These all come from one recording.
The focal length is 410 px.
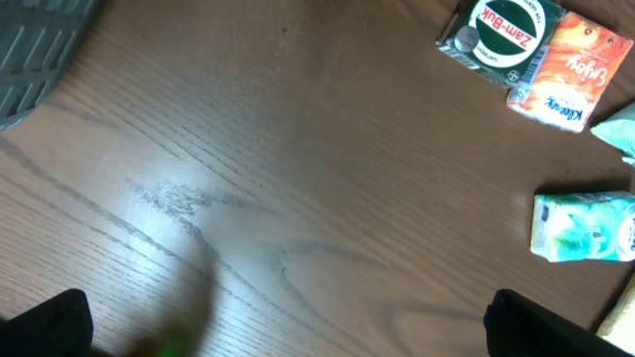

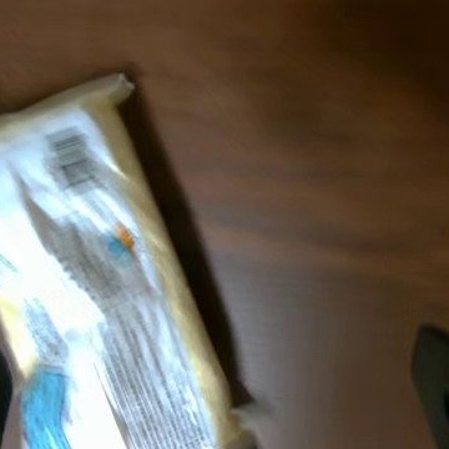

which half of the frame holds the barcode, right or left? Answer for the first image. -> right
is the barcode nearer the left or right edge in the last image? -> left
